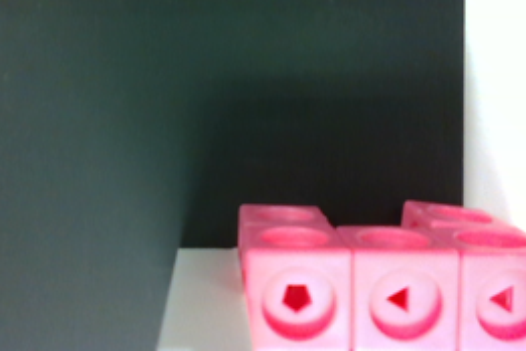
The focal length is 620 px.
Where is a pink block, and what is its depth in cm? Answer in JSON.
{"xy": [406, 273], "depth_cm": 11.5}
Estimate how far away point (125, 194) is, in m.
0.15
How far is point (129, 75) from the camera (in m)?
0.15
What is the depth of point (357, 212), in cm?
15.4
